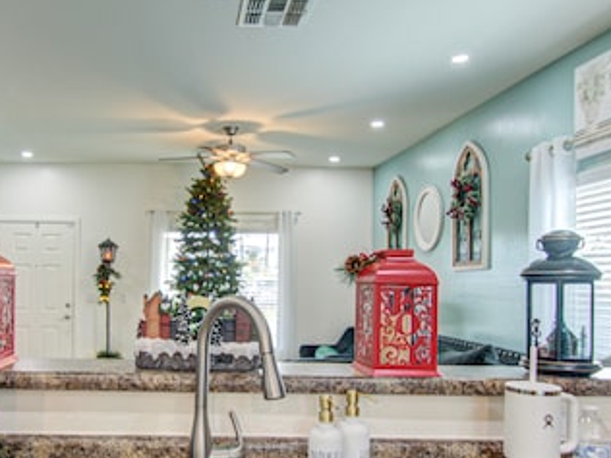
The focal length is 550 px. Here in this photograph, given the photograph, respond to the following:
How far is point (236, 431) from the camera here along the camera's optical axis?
104 cm

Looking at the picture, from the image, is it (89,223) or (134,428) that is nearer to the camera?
(134,428)

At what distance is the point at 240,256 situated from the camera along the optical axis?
20.7 feet

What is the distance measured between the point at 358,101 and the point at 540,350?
3.13 m

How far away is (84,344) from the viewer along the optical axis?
6.08m

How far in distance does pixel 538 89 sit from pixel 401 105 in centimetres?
100

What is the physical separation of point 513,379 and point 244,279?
5215 mm

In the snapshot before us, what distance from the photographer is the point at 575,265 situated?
1287 millimetres

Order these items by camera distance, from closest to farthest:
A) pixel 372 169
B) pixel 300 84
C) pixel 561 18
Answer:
pixel 561 18 < pixel 300 84 < pixel 372 169

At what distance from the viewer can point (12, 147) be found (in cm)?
551

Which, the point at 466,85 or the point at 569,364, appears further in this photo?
the point at 466,85

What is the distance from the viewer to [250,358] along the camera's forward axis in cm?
114

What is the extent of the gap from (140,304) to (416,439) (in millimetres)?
5409

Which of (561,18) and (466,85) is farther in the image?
(466,85)

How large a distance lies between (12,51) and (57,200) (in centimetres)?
329

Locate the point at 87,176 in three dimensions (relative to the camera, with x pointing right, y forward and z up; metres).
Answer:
(-2.55, 6.29, 0.59)

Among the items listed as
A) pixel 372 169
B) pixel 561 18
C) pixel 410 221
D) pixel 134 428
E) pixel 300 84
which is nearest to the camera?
pixel 134 428

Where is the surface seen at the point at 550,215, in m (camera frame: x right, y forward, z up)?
(1.37, 3.23, 0.06)

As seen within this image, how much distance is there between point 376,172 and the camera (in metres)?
6.65

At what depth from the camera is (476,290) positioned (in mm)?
4273

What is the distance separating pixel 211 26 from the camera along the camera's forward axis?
2989mm

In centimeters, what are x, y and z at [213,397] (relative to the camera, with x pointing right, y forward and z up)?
(-20, 113, -36)

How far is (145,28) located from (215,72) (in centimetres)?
68
